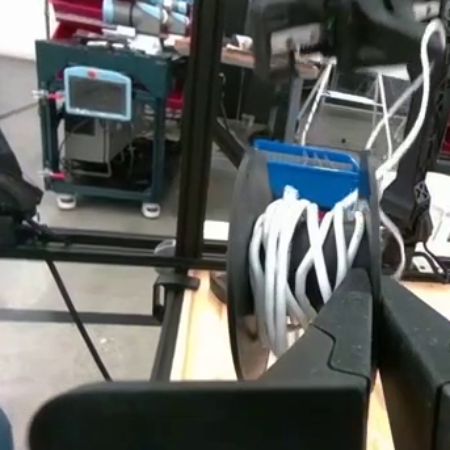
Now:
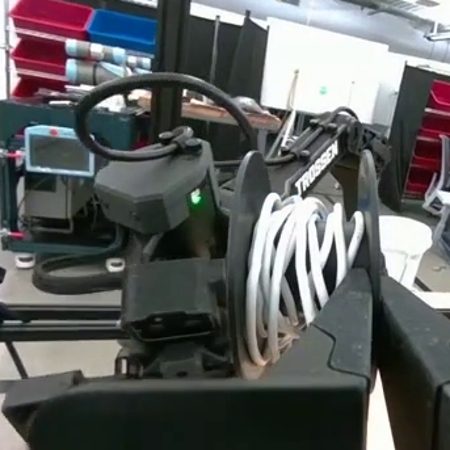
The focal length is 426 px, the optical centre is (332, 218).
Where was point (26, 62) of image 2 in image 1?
[65, 5]
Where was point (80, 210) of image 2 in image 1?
[117, 155]
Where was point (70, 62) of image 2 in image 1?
[106, 1]
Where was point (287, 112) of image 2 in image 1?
[324, 63]
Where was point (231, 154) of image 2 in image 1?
[265, 105]
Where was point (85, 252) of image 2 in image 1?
[123, 196]
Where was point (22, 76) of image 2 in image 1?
[61, 21]
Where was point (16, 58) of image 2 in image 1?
[55, 1]
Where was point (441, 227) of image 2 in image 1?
out of view
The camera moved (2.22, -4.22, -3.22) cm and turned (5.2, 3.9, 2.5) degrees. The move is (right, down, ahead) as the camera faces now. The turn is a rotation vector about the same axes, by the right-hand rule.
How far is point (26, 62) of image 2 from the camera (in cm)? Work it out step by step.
Match in image 1: (65, 5)
Lens distortion: small
Without the rotation = (65, 5) rotated by (-5.2, -3.9, -2.5) degrees = (26, 55)
Shift in y = 55 − 62 = -7 px, too small to triangulate
Estimated depth ≈ 332.8 cm
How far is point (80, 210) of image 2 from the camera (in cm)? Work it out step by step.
Match in image 1: (117, 155)
Lens distortion: small
Without the rotation = (117, 155) rotated by (-5.2, -3.9, -2.5) degrees = (79, 203)
Shift in y = 203 − 210 = -7 px, too small to triangulate
Estimated depth ≈ 251.4 cm
